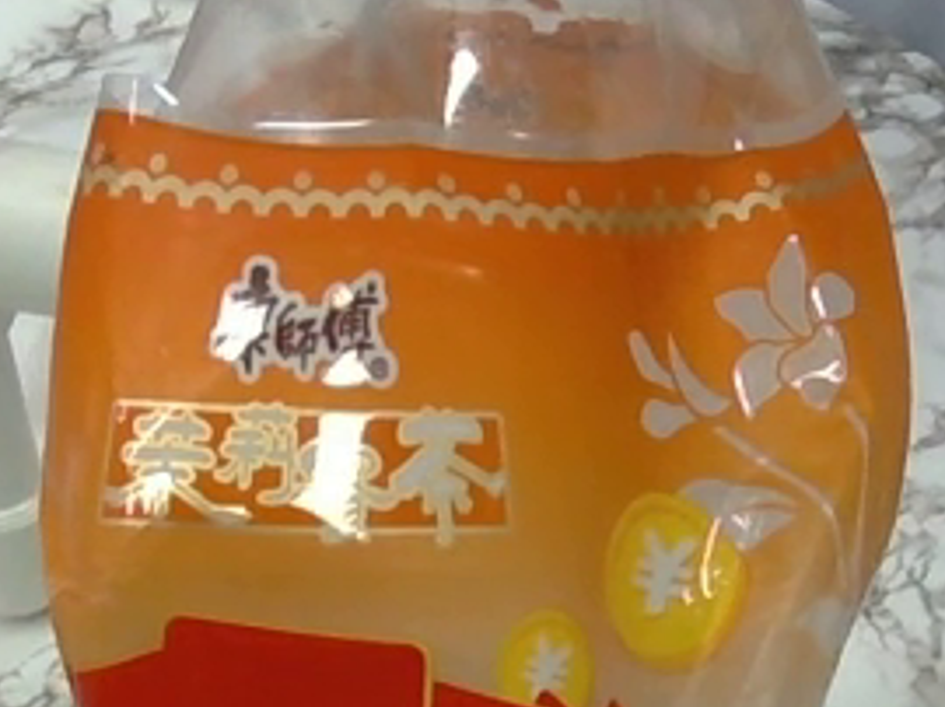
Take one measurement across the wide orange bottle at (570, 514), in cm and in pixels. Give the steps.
Physical size ≈ 5.2 cm
Endpoints: (47, 514), (890, 514)
Size in the image = 890 − 47 = 843 px
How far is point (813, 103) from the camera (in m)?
0.093
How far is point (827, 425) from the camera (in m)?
0.086
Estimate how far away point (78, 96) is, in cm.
59.4
